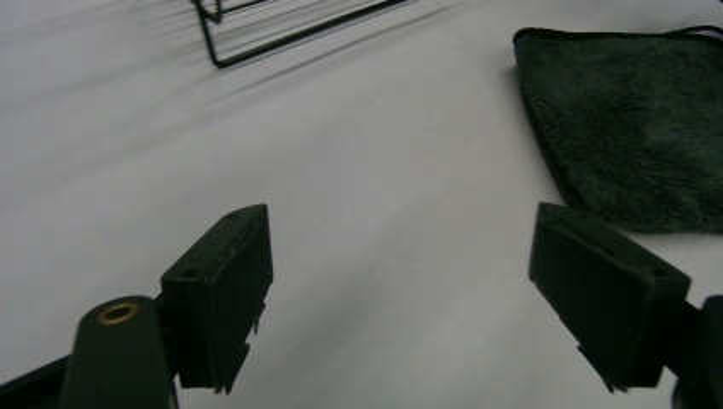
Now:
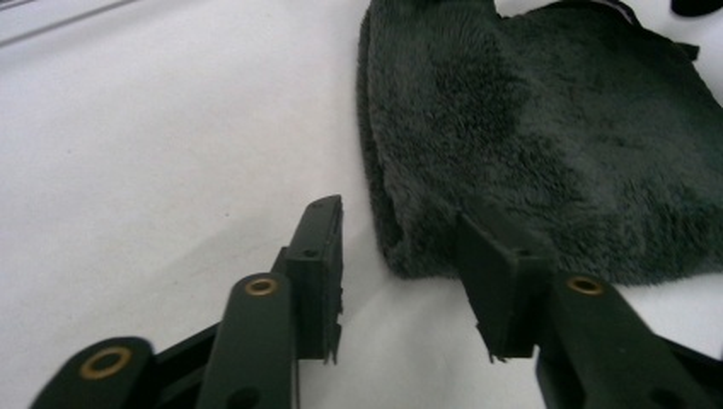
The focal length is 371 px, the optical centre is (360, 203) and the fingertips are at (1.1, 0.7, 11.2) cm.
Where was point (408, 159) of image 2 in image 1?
[582, 127]
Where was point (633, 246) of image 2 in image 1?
out of view
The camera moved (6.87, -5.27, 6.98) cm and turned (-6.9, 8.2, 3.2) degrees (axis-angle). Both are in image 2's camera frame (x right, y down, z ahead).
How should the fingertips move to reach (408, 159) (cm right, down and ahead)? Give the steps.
In image 1: (582, 127)
Lens distortion: small
Corrected for the turn = (582, 127) rotated by (6.9, -8.2, -3.2) degrees = (516, 76)
Parallax in x = 516 - 408 = 108 px
Pixels from centre = 516 - 360 = 156 px
Depth = (focal length * move right - pixels from centre * move ahead) / parallax = (371 * 6.87 - 156 * 6.98) / 108 = (2548.77 - 1088.88) / 108 = 1459.89 / 108 = 13.5 cm
Right of the camera = (x - centre x) * depth / focal length = (408 - 360) * 13.5 / 371 = 1.7 cm
Down from the camera = (y - centre y) * depth / focal length = (159 - 203) * 13.5 / 371 = -1.6 cm
From the fingertips = (right, down, depth) - fingertips = (1.7, -1.6, 13.5) - (1.1, 0.7, 11.2) = (0.6, -2.3, 2.3) cm
If I closed now, would that point be between the fingertips? no
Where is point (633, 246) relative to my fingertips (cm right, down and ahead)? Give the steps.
In image 1: out of view, so can't triangulate
Depth by eye ~ 12.3 cm
Right of the camera ~ 9.2 cm
Down from the camera ~ 1.4 cm
From the fingertips = (right, down, depth) - fingertips = (9.2, 1.4, 12.3) - (1.1, 0.7, 11.2) = (8.1, 0.7, 1.1) cm
If I closed now, would that point be between the fingertips? no
